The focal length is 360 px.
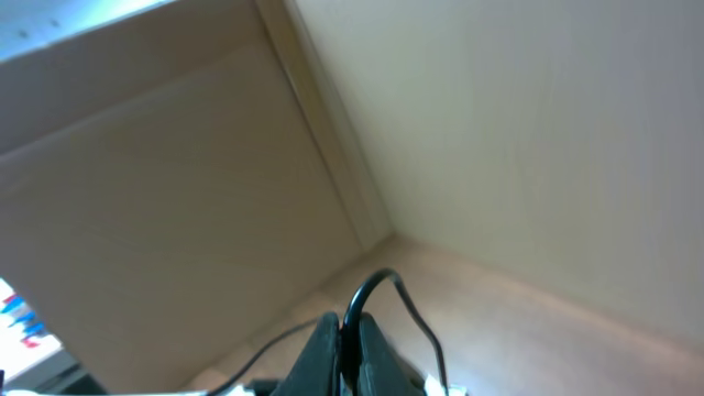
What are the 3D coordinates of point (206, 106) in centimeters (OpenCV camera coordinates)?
(-31.4, -20.0, 78.4)

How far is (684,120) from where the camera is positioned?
351mm

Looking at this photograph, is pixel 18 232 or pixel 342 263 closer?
pixel 18 232

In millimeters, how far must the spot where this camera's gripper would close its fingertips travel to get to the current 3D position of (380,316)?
712

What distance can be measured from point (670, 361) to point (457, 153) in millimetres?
419

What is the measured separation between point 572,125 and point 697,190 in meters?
0.140

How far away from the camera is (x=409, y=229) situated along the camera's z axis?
0.977 meters

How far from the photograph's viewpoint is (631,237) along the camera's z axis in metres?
0.462

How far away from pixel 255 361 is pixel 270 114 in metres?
0.571

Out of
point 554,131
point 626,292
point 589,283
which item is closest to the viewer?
point 554,131

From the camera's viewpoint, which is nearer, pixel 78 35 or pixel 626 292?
pixel 626 292

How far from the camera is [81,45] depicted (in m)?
0.662

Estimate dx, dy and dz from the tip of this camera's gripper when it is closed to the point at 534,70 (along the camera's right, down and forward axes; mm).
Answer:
(234, -194, 353)

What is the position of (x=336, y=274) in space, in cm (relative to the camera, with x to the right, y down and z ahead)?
(-3.4, 21.1, 97.3)

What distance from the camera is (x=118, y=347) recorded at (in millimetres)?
766

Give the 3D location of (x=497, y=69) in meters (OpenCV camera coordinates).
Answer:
(0.205, -0.175, 0.489)

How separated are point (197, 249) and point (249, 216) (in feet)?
0.449

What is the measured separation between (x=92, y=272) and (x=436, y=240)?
76.6cm

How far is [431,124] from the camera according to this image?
66.4 centimetres

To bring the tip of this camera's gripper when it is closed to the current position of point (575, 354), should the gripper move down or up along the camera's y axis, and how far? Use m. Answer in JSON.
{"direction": "down", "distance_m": 0.202}

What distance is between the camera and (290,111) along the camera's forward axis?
34.50 inches

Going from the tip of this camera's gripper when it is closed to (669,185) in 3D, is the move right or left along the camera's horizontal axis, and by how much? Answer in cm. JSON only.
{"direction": "right", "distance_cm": 35.7}

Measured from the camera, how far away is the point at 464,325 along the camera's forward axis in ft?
2.156

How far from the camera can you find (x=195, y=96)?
0.770 meters

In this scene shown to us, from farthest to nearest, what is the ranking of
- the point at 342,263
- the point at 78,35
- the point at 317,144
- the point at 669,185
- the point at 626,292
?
the point at 342,263
the point at 317,144
the point at 78,35
the point at 626,292
the point at 669,185

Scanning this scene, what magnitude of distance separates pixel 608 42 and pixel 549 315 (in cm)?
43.8

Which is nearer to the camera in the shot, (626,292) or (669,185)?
(669,185)
